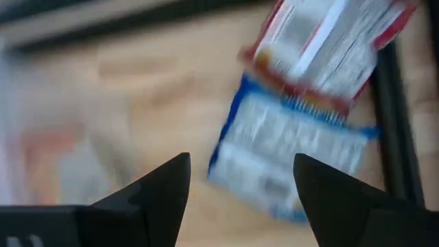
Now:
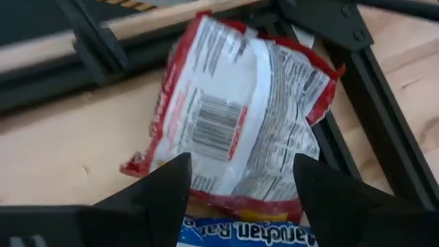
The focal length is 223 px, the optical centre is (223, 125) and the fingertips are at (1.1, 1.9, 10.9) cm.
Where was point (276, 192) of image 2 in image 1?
[331, 84]
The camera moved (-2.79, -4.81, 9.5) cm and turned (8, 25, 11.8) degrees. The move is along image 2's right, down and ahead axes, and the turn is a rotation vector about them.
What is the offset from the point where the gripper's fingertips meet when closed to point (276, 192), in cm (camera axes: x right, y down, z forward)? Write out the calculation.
Same point in image 1: (331, 84)
Lens distortion: small
Without the rotation = (331, 84) rotated by (-8, -25, -11.8) degrees = (220, 109)
Parallax in y = 109 - 192 = -83 px
Pixels from centre = 109 - 125 = -16 px
Depth = (focal length * move down - pixels from centre * move ahead) / parallax = (223 * (-4.81) - (-16) * 9.5) / (-83) = (-1072.63 - (-152)) / (-83) = -920.63 / (-83) = 11.1 cm
Right of the camera = (x - centre x) * depth / focal length = (276 - 223) * 11.1 / 223 = 2.6 cm
Down from the camera = (y - centre y) * depth / focal length = (192 - 125) * 11.1 / 223 = 3.3 cm
Offset = (right, down, depth) - fingertips = (2.6, 3.3, 11.1) - (1.1, 1.9, 10.9) = (1.5, 1.4, 0.2) cm
Would the fingertips close on that exact spot? maybe
